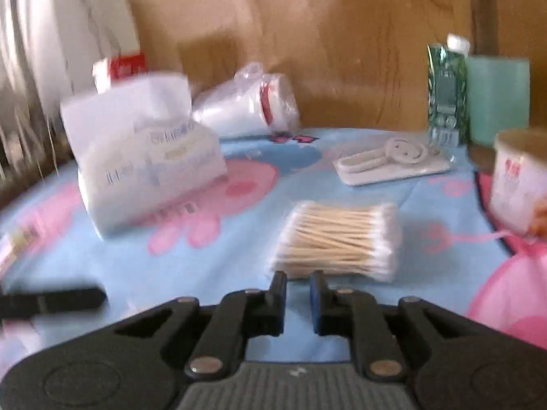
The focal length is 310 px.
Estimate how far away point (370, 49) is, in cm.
39.3
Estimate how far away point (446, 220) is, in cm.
20.0
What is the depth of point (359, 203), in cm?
23.8
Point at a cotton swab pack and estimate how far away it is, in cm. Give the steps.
Location: (331, 239)
Opposite edges: (279, 238), (401, 242)
Apparent size = sqrt((401 - 279)^2 + (242 - 238)^2) = 122 px
Physical size ≈ 6.8 cm
Depth = focal length * physical size / apparent size = 310 * 6.8 / 122 = 17.3 cm
